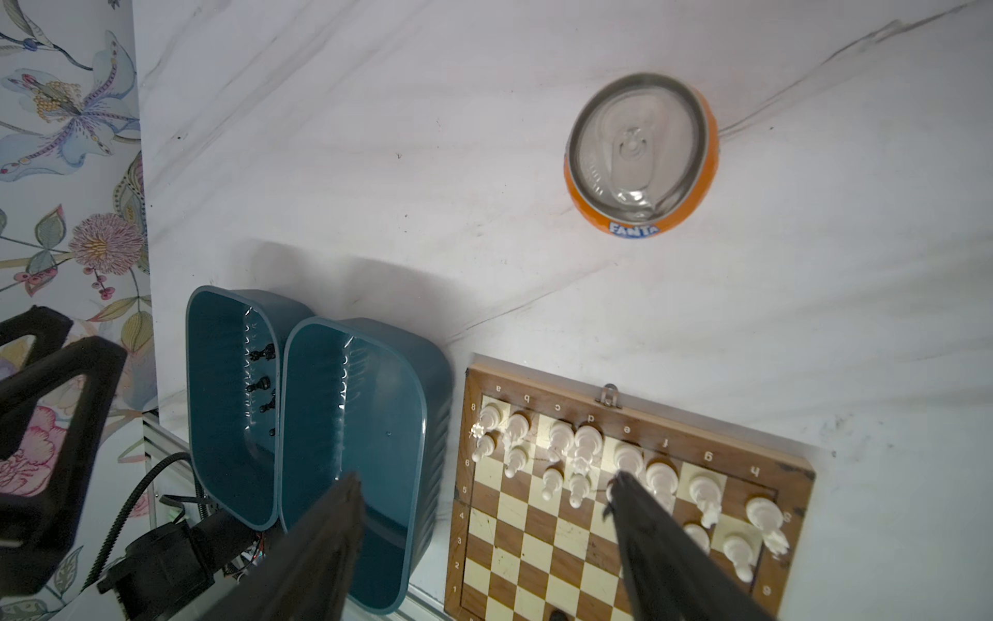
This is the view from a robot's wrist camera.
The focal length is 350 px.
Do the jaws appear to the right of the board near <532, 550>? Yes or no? no
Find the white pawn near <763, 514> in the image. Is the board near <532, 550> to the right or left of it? left
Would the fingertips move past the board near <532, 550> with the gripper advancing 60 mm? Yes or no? no
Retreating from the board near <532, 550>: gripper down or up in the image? up
